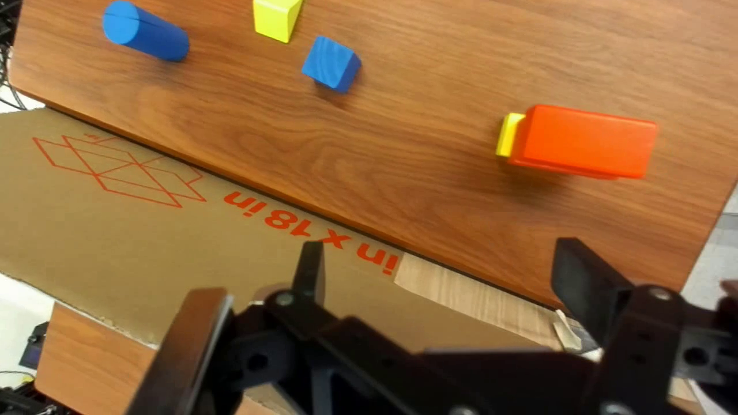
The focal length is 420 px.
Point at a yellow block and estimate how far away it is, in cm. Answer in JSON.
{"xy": [267, 25], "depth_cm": 32.8}
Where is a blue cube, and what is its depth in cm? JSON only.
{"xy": [331, 65], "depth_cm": 30.2}
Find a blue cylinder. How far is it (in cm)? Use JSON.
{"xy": [134, 27], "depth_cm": 29.5}
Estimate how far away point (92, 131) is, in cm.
39.6
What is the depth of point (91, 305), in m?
0.21
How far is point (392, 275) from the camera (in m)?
0.32
